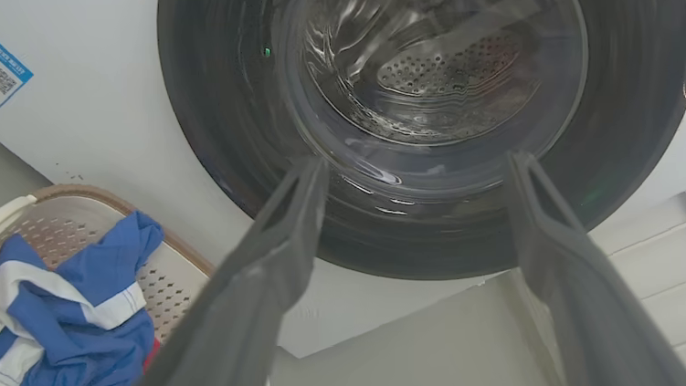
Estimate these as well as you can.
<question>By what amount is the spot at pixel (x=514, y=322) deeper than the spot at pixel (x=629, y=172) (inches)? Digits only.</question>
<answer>48.8</answer>
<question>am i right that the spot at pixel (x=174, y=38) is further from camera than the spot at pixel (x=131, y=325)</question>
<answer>nope</answer>
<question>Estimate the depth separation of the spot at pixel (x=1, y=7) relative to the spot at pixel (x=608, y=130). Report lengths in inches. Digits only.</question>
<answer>2.5</answer>
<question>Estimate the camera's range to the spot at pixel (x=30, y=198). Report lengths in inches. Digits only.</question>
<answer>17.7</answer>
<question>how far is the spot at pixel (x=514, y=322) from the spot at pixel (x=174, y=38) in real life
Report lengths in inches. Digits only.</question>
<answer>62.7</answer>
